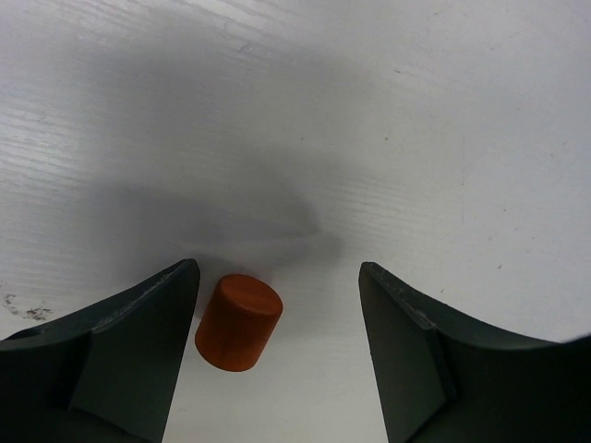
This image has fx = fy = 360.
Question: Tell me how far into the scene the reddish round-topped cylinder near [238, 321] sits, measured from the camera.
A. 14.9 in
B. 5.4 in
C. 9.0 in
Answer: B

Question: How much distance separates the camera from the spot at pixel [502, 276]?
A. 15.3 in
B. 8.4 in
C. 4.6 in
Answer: B

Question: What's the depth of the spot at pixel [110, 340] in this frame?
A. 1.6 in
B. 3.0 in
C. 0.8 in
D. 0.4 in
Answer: B

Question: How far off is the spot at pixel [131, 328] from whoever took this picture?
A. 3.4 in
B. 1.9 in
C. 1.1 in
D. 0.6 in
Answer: A

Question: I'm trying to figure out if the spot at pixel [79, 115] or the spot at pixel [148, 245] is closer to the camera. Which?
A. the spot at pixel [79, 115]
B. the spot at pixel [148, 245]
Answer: A

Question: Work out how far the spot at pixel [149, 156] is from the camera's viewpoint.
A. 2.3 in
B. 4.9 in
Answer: B

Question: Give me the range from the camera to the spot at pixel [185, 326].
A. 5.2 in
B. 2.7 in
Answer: A

